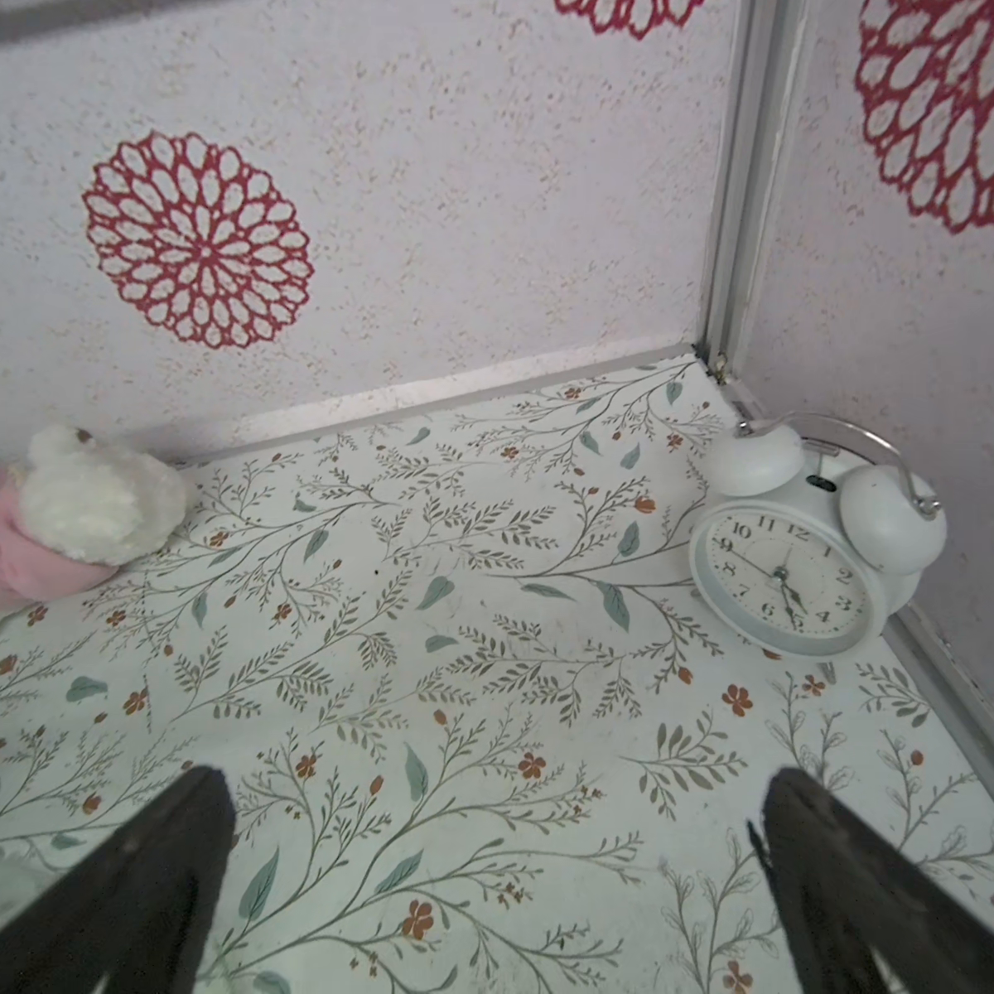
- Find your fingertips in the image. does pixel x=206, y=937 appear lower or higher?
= lower
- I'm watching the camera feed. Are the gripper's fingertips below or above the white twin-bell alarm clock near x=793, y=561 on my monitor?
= below
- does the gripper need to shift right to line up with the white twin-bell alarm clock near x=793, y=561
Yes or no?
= yes
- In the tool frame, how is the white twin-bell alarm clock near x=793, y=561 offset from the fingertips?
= 0.163 meters to the right; 0.086 meters down; 0.199 meters forward
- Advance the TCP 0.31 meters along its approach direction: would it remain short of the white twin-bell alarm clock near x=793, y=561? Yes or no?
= no
